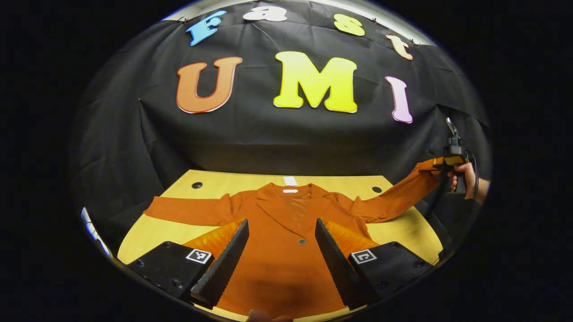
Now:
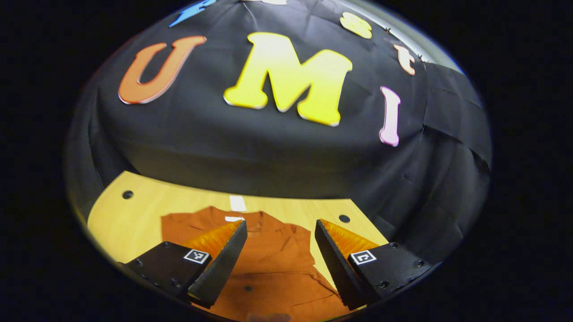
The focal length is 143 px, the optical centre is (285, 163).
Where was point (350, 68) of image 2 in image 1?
[355, 67]
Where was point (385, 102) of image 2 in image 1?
[392, 89]
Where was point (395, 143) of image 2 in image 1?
[409, 120]
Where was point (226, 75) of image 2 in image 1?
[269, 86]
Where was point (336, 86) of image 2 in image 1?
[349, 84]
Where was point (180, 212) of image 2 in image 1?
[247, 190]
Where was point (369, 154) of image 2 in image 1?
[388, 131]
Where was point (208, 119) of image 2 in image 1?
[262, 119]
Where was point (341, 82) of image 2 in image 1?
[351, 81]
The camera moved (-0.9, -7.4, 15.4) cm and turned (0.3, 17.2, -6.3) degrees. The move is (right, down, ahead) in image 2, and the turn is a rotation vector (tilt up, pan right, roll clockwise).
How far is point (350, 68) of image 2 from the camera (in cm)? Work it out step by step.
Same point in image 1: (355, 67)
Lens distortion: too large to triangulate
Depth by eye ≈ 36.9 cm
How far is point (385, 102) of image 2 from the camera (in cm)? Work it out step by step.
Same point in image 1: (392, 89)
Lens distortion: too large to triangulate
Depth by eye ≈ 44.9 cm
